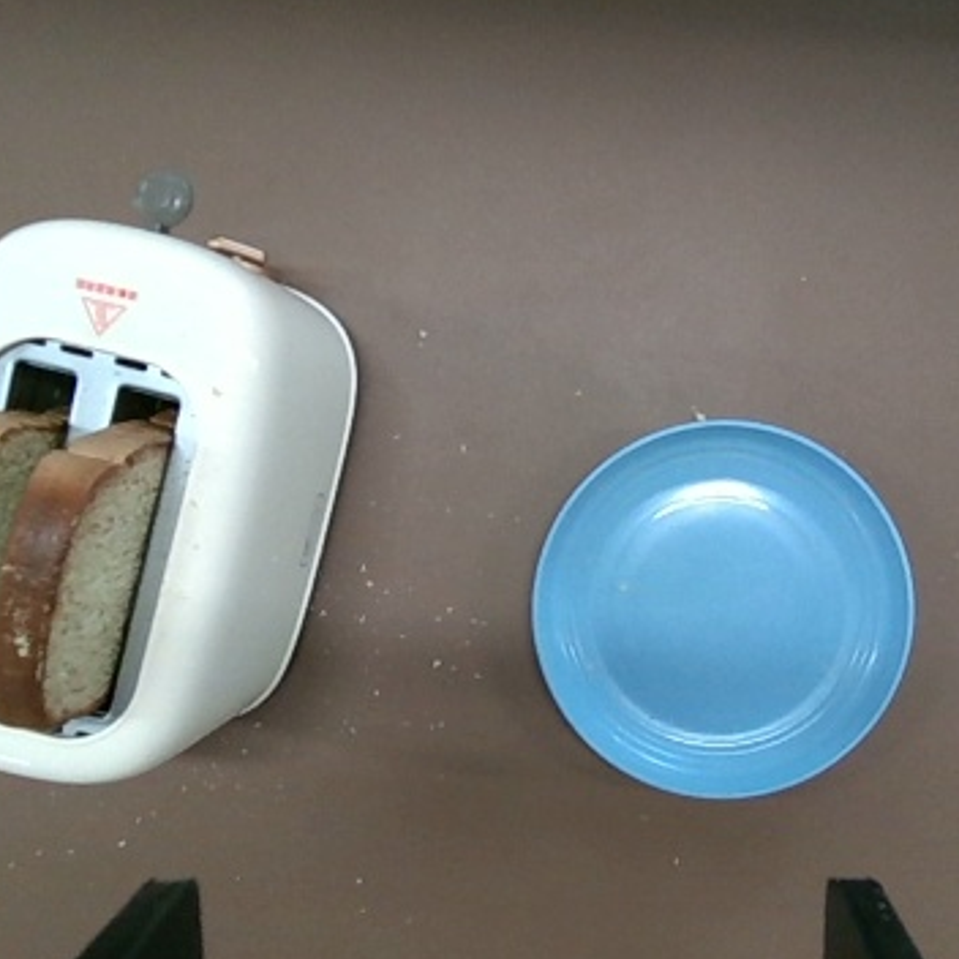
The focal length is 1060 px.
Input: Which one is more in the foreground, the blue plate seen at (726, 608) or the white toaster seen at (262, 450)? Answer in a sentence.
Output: Of the blue plate seen at (726, 608) and the white toaster seen at (262, 450), nearest the camera position is the white toaster.
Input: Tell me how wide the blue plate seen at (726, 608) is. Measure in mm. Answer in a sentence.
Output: The real width of the blue plate seen at (726, 608) is roughly 198 millimeters.
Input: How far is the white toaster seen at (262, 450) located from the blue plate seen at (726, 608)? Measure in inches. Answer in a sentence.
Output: Taking depth into account, the white toaster seen at (262, 450) and the blue plate seen at (726, 608) are 10.2 inches apart.
